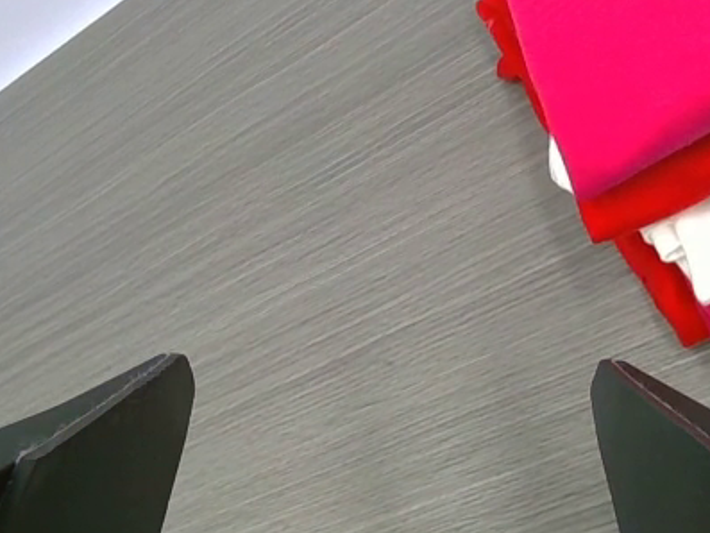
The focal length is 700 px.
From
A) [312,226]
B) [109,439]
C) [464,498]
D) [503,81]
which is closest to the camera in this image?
[109,439]

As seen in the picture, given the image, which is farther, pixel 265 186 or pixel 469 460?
pixel 265 186

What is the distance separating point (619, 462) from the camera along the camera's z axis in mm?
129

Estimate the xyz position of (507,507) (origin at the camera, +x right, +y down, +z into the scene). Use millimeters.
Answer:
(61, 96, 273)

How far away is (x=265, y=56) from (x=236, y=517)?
30.1 cm

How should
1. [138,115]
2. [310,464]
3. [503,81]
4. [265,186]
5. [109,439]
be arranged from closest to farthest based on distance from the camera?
1. [109,439]
2. [310,464]
3. [503,81]
4. [265,186]
5. [138,115]

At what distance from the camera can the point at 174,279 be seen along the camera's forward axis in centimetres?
44.0

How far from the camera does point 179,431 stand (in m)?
0.146

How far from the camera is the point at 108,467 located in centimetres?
11.1

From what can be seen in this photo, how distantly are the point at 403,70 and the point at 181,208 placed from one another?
17.0cm

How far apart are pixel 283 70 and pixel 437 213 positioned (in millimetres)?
178

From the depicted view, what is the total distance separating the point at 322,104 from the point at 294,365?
6.54 inches

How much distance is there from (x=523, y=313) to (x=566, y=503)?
0.083m

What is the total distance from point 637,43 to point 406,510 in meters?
0.205

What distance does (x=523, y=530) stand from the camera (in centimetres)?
26.6

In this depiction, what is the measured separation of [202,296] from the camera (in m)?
0.420

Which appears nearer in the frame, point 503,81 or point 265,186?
point 503,81

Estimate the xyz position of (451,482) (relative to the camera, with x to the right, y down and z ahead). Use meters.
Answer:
(0.041, 0.091, 0.290)

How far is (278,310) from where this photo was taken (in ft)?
1.259

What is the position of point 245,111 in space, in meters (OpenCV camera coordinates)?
(-0.071, -0.102, 0.472)

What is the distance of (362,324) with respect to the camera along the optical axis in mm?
349

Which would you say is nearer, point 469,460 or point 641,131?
point 641,131

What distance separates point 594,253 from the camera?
0.976ft
